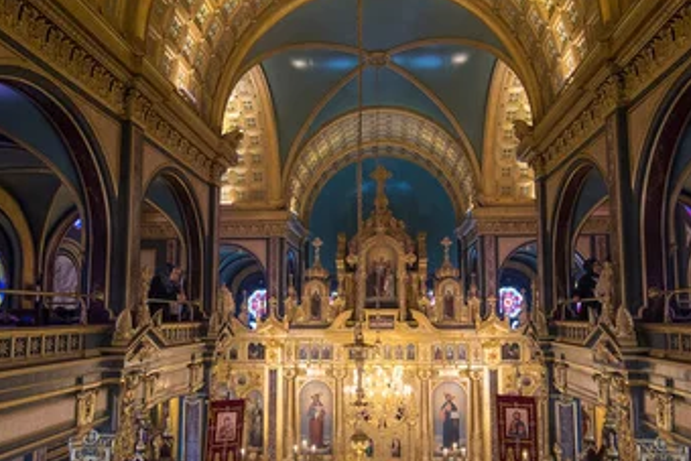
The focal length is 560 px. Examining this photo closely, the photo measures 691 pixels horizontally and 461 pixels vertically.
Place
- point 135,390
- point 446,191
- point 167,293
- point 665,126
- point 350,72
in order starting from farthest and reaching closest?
point 446,191
point 350,72
point 167,293
point 135,390
point 665,126

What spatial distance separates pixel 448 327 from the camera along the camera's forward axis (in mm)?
20732

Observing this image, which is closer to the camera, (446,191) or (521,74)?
(521,74)

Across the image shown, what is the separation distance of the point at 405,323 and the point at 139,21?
14074 mm

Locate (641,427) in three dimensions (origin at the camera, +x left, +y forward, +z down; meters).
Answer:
(-4.42, 8.09, 2.95)

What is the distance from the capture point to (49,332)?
773 cm

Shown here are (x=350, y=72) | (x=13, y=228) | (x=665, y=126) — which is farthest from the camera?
(x=350, y=72)

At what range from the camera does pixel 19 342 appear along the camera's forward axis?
7.16m

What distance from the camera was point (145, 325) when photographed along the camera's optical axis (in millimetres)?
9555

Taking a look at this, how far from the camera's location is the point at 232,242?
23.2 m

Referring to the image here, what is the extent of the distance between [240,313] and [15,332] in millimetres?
24040

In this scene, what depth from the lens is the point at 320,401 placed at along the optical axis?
20534 mm

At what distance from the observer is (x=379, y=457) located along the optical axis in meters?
20.0

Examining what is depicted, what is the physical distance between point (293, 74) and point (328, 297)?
27.9 feet

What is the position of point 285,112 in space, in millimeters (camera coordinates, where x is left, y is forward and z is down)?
(2269, 22146, -4463)

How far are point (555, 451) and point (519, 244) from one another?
10907 mm

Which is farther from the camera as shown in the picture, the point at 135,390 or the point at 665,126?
the point at 135,390

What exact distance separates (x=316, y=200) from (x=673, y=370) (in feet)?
75.4

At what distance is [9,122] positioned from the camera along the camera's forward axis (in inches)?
389

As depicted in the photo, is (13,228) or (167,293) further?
(13,228)

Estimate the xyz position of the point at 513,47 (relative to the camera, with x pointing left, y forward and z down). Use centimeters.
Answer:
(-407, 1381, -437)

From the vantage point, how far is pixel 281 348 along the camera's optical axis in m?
20.6

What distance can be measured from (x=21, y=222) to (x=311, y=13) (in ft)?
35.6
